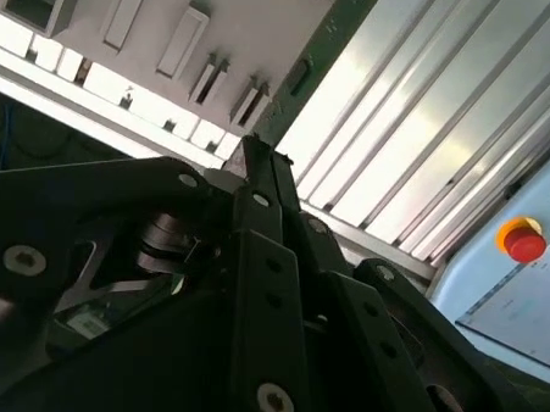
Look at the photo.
### Tell me the width of the red button in the real world. In m, please.
0.030m.

### Depth of the red button from the viewer (m)?
0.390m.

